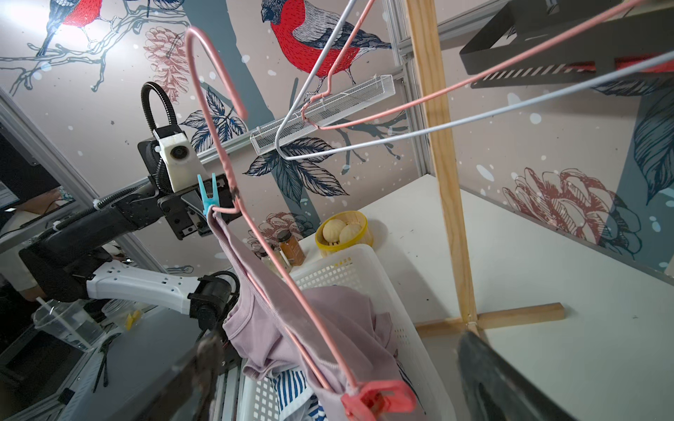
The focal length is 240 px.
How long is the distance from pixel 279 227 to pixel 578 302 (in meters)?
0.800

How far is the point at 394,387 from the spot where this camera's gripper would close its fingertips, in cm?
4.6

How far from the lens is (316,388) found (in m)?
0.182

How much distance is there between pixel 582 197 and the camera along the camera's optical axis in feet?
1.567

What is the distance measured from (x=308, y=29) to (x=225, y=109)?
1.088ft

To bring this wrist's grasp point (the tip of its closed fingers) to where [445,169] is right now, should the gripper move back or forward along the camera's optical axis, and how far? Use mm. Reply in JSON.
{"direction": "forward", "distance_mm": 196}

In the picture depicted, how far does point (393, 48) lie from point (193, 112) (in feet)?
2.123

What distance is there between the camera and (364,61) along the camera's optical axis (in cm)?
76.5

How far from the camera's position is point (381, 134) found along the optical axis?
869 mm

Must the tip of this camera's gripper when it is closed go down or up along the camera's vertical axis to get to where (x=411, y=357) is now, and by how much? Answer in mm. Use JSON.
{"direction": "down", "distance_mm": 146}

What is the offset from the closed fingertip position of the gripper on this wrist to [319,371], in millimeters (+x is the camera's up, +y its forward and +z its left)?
(-66, 86, 14)

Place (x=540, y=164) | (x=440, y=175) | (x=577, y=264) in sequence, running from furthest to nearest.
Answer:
(x=540, y=164)
(x=577, y=264)
(x=440, y=175)

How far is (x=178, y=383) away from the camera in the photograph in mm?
72

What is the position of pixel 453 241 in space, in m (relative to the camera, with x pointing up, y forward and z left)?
(-0.044, 0.338, -0.165)

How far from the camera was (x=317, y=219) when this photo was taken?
924 mm

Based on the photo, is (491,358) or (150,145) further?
(150,145)

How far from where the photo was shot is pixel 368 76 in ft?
2.580

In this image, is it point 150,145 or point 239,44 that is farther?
point 239,44

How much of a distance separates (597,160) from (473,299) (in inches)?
13.63

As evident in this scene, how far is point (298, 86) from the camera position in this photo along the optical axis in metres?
0.743

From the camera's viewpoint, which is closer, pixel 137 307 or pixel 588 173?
pixel 588 173

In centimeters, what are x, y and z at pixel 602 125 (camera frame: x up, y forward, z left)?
(13.4, 41.2, -46.2)

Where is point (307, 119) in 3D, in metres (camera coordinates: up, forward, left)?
(0.257, 0.733, 0.095)

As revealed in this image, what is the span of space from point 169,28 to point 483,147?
0.892 meters

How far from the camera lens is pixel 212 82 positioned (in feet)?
2.235

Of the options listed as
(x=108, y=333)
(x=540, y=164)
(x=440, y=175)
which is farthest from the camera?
(x=108, y=333)

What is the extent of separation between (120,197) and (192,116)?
37.1 centimetres
